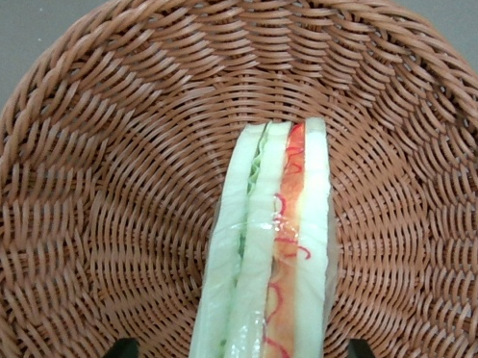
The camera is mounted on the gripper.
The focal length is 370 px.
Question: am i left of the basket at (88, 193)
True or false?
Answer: False

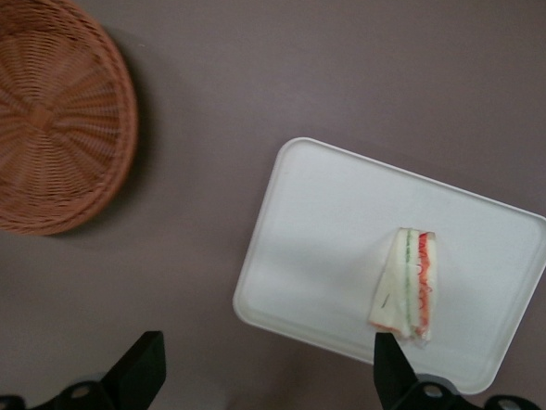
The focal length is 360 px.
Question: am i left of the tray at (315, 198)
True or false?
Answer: True

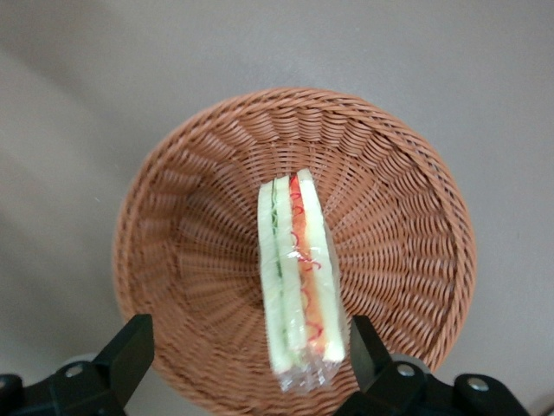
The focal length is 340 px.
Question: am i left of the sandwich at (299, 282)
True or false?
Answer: True

